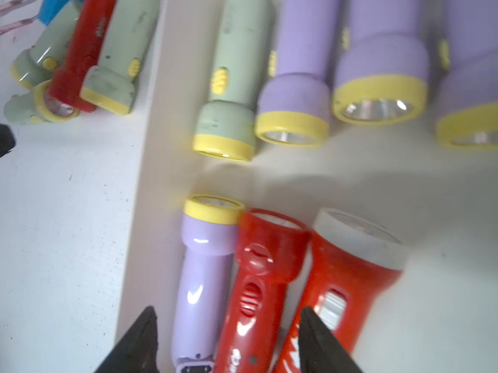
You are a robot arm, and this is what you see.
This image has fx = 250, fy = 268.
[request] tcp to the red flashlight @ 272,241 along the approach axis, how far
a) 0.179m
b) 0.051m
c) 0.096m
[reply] b
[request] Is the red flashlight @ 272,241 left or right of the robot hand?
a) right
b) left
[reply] a
